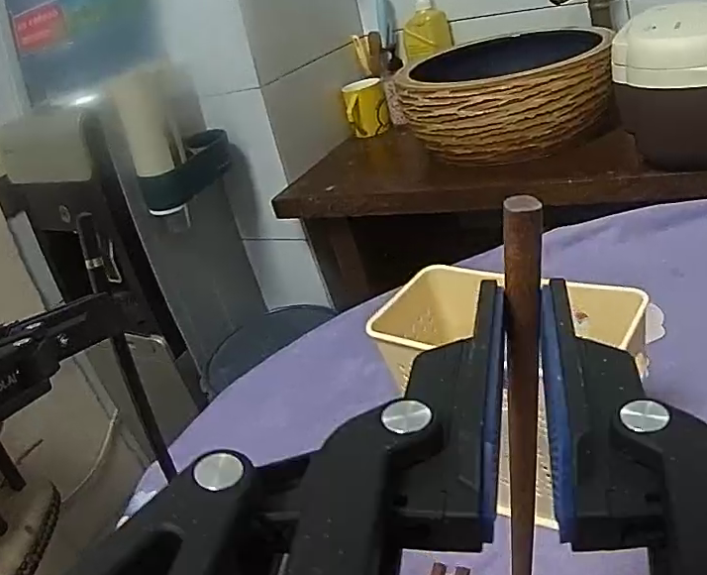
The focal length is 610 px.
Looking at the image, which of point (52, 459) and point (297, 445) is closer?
point (297, 445)

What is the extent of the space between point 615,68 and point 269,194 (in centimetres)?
66.8

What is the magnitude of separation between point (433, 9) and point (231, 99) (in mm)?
454

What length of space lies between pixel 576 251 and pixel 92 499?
3.815 feet

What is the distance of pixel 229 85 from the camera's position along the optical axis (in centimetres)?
103.9

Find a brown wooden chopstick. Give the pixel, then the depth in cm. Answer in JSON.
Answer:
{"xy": [521, 396], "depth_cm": 12.4}

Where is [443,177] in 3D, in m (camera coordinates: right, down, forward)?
(0.137, -0.167, 0.912)

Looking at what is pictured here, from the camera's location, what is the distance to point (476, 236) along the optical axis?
1.26 m

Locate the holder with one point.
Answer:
[422,326]

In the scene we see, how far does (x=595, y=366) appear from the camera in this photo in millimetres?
92

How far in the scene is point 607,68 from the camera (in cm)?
80.2

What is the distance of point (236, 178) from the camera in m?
1.15

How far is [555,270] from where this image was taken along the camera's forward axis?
1.886ft

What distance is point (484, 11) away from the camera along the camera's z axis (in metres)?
1.13

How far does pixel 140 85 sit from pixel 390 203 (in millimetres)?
435

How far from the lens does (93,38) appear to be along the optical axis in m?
0.91

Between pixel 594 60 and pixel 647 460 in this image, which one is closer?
pixel 647 460

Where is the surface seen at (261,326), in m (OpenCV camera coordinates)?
(-0.181, 0.080, 1.192)

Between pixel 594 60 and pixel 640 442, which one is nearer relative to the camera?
pixel 640 442
